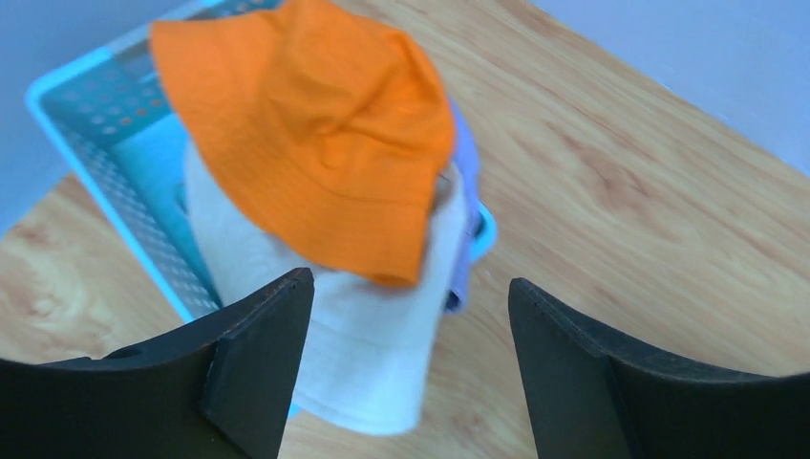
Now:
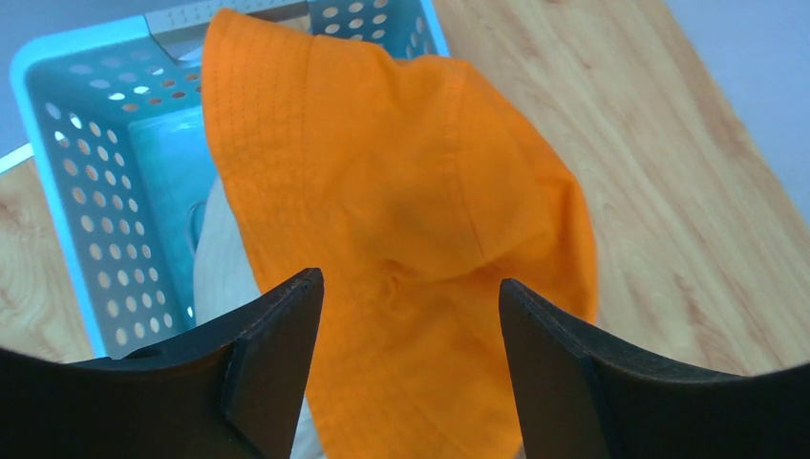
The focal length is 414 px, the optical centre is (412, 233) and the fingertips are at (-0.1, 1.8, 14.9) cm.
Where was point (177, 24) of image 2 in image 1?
[129, 43]
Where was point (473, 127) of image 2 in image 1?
[328, 22]
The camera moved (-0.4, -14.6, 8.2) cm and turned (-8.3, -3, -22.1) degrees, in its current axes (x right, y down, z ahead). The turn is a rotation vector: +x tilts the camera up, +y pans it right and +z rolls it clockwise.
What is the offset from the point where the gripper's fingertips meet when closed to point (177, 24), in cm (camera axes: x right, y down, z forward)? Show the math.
Match in image 1: (129, 43)
Lens distortion: small
Corrected for the turn = (129, 43) rotated by (8.3, 3, 22.1) degrees = (242, -126)
Parallax in y = -126 - 24 = -150 px
Pixels from centre = -126 - 233 = -359 px
Depth = (focal length · move down - pixels from centre · move ahead) / parallax = (414 · (-14.6) - (-359) · 8.2) / (-150) = (-6044.4 - (-2943.8)) / (-150) = -3100.6 / (-150) = 20.7 cm
Right of the camera ≈ -12.0 cm
Down from the camera ≈ -10.6 cm
From the fingertips = (right, down, depth) - fingertips = (-12.0, -10.6, 20.7) - (-0.1, 1.8, 14.9) = (-11.9, -12.4, 5.8) cm
Between the fingers? no
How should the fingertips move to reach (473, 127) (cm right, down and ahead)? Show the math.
Match in image 1: (328, 22)
Lens distortion: small
Corrected for the turn = (328, 22) rotated by (8.3, 3, 22.1) degrees = (448, -72)
Parallax in y = -72 - 127 = -199 px
Pixels from centre = -72 - 233 = -305 px
Depth = (focal length · move down - pixels from centre · move ahead) / parallax = (414 · (-14.6) - (-305) · 8.2) / (-199) = (-6044.4 - (-2501)) / (-199) = -3543.4 / (-199) = 17.8 cm
Right of the camera = (x - centre x) · depth / focal length = (473 - 412) · 17.8 / 414 = 2.6 cm
Down from the camera = (y - centre y) · depth / focal length = (127 - 233) · 17.8 / 414 = -4.6 cm
From the fingertips = (right, down, depth) - fingertips = (2.6, -4.6, 17.8) - (-0.1, 1.8, 14.9) = (2.7, -6.4, 2.9) cm
Between the fingers? no
